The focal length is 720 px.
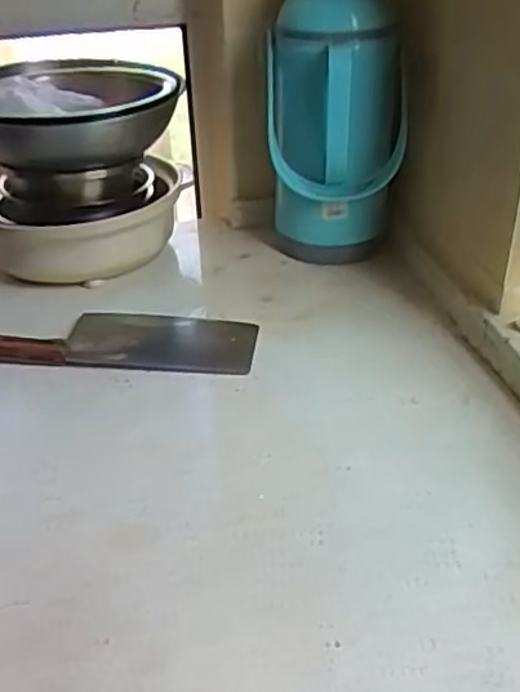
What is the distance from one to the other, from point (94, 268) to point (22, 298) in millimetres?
134

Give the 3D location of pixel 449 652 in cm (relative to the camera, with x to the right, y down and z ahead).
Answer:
(13.1, 21.3, 49.9)

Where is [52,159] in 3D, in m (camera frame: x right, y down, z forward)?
(-0.252, -0.227, 0.869)

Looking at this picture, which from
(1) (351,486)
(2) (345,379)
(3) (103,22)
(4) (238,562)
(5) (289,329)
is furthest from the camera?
(3) (103,22)

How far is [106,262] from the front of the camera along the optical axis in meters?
0.94

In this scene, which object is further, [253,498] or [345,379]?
[345,379]

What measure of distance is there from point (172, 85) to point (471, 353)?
1.763ft

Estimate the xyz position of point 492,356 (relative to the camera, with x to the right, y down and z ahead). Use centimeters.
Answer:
(24.6, 1.1, 76.7)

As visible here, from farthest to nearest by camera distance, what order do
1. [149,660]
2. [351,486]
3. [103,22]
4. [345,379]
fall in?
1. [103,22]
2. [345,379]
3. [351,486]
4. [149,660]

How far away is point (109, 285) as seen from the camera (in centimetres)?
97.3

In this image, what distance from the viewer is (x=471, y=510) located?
610 millimetres

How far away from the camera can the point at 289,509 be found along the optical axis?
61.2cm

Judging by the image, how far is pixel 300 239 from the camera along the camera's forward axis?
1007mm

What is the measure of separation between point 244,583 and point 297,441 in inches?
6.69

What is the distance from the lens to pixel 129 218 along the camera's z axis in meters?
0.92

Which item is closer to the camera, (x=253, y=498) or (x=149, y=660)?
(x=149, y=660)

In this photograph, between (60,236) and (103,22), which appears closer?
(60,236)

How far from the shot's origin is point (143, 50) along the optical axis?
1121 mm

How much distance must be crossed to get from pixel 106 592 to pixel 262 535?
131 mm

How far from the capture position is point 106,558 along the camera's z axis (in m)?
0.57

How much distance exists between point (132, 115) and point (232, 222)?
0.28m

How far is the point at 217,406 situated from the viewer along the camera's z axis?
2.419 ft

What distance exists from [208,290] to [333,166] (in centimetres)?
22.7
